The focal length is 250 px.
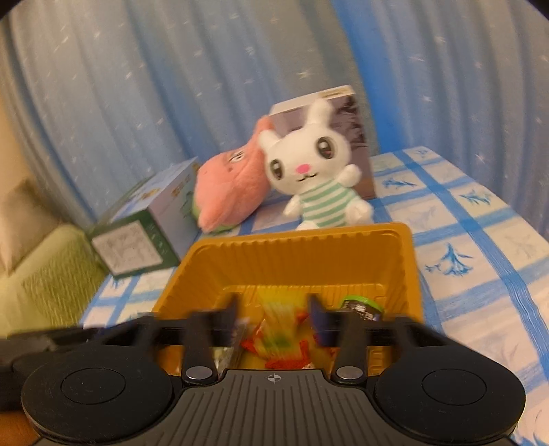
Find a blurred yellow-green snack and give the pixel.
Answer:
[278,319]

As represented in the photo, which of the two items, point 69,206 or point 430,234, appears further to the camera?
point 69,206

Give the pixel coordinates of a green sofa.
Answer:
(45, 274)

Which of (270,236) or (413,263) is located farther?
(270,236)

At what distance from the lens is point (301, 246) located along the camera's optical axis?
283 mm

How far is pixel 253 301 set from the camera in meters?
0.317

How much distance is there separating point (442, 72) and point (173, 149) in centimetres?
76.0

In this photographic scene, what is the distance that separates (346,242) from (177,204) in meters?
0.342

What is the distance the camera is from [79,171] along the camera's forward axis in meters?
0.929

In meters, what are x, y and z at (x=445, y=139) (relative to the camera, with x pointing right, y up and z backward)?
(0.414, 0.237, -0.486)

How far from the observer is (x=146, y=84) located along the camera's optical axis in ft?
1.940

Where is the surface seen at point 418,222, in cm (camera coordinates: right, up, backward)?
(20.6, 2.1, -32.7)

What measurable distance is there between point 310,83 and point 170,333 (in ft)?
1.764

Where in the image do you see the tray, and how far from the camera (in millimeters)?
(292, 254), 292 millimeters

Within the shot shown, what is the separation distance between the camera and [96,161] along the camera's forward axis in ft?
2.890

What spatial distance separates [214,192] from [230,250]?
0.486 ft

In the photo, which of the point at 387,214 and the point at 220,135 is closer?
the point at 387,214

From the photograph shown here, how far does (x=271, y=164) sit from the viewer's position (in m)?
0.351

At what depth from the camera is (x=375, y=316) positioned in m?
0.217

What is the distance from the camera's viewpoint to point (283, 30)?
0.402m
